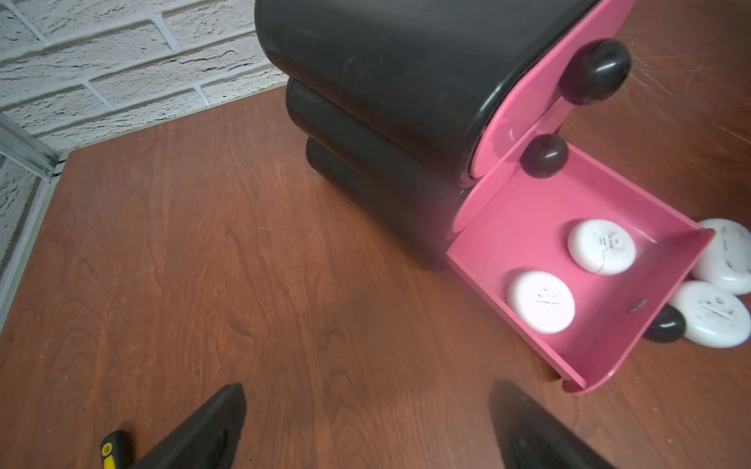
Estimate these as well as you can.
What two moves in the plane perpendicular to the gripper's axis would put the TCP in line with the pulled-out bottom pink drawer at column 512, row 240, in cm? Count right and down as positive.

14.4, 3.2

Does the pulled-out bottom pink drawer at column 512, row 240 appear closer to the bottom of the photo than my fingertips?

no

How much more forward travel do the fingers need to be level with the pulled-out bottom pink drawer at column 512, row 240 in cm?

17.4

